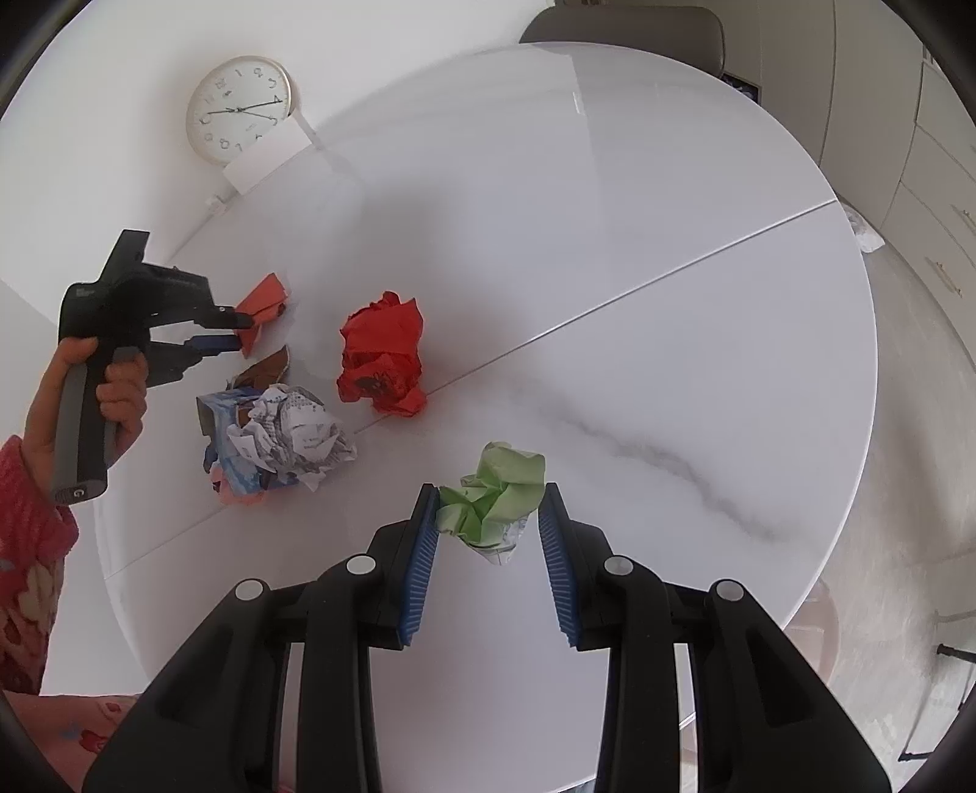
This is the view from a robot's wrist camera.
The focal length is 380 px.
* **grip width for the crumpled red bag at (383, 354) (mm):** 42
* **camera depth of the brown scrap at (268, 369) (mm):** 268
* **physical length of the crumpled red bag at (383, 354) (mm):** 64
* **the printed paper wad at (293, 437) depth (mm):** 184
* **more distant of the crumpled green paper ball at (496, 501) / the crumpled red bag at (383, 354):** crumpled red bag
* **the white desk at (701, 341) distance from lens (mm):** 179
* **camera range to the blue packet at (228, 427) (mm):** 175
